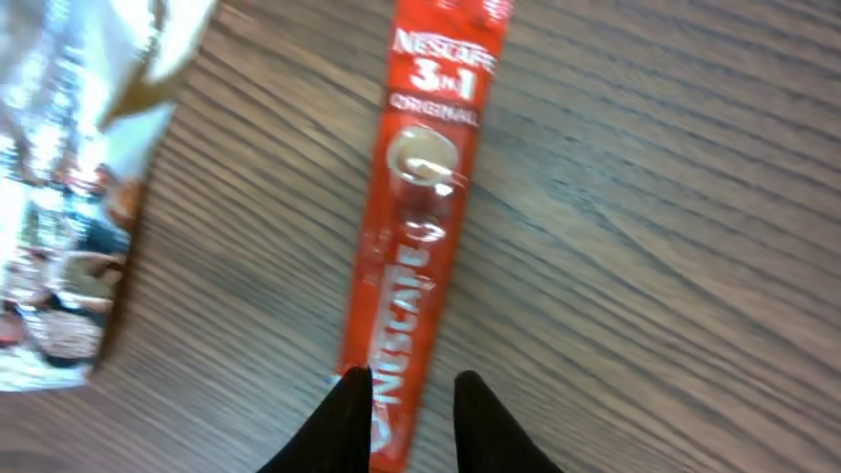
The straight-line distance between the gripper tips and the red packet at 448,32 is 10 centimetres.
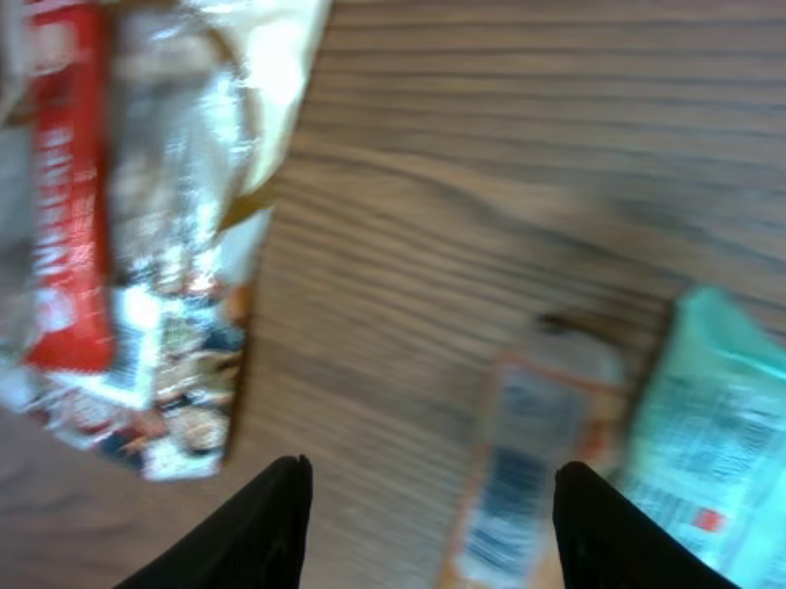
The straight-line distance between the gripper tips and the snack packet at 205,66 is 15 centimetres.
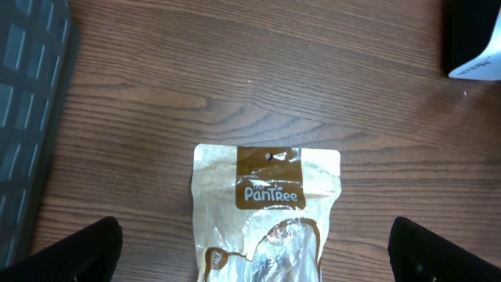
The straight-line distance between the gripper tips and the tan Pantree snack pouch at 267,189 is 16 centimetres.
